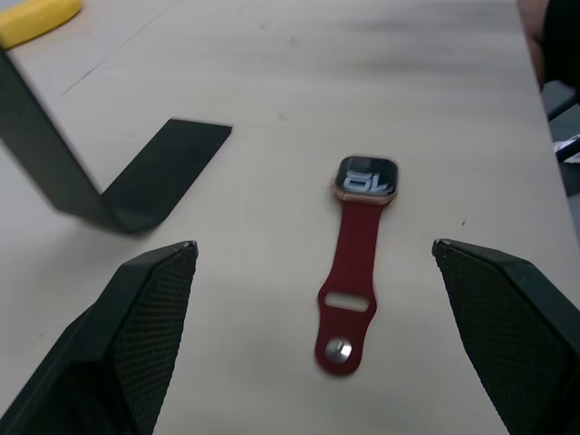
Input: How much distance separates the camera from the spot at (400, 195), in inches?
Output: about 9.0 inches
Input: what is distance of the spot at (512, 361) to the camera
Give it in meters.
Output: about 0.070 meters
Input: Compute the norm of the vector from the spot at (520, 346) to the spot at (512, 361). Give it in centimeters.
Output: about 0.5 centimeters
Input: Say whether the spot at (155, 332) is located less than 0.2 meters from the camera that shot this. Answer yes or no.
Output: yes
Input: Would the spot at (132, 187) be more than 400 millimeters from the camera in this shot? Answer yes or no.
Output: no
